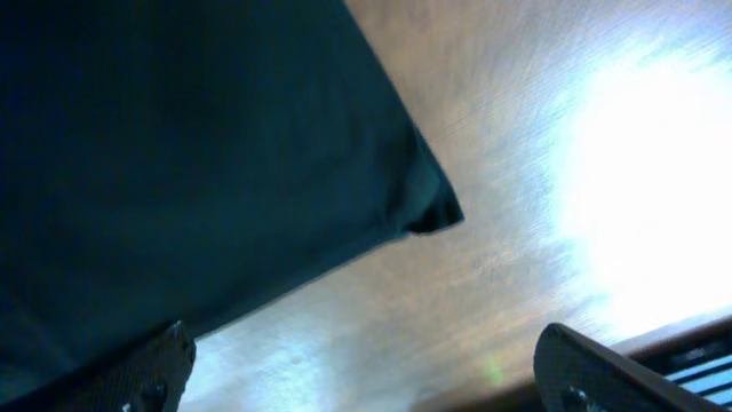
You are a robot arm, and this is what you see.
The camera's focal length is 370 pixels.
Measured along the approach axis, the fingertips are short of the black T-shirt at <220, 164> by 17.5cm.
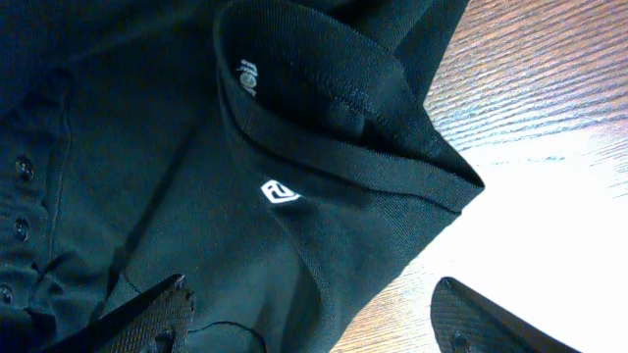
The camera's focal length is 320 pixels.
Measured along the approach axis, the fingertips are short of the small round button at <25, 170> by 7.5cm.
